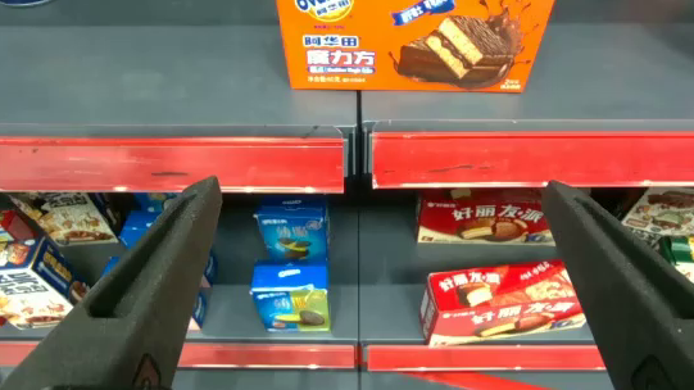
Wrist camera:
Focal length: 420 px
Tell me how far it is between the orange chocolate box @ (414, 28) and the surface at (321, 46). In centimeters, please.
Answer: 6.6cm
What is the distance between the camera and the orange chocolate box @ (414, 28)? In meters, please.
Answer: 0.286m
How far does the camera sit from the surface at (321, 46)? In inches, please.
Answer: 11.8in
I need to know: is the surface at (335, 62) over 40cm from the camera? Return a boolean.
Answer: false
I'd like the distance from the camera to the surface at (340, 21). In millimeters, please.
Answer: 285mm
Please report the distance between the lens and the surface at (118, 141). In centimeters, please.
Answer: 30.5cm
